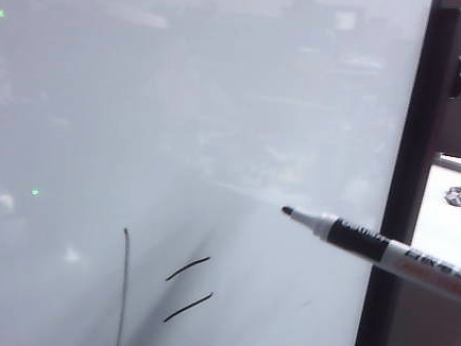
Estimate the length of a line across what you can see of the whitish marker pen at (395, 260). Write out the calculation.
Real size ≈ 1.5 cm
Edge pixels: (391, 272), (403, 243)
Apparent size = √((403 − 391)² + (272 − 243)²) = 31 px
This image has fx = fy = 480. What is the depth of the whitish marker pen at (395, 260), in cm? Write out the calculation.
Distance from the camera = focal length × real size ÷ apparent size = 480 × 1.5 ÷ 31 = 23.2 cm
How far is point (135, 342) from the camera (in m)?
0.27
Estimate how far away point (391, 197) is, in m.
0.43
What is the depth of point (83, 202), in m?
0.22
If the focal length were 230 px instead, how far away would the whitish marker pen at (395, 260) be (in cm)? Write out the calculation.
Distance from the camera = focal length × real size ÷ apparent size = 230 × 1.5 ÷ 31 = 11.1 cm
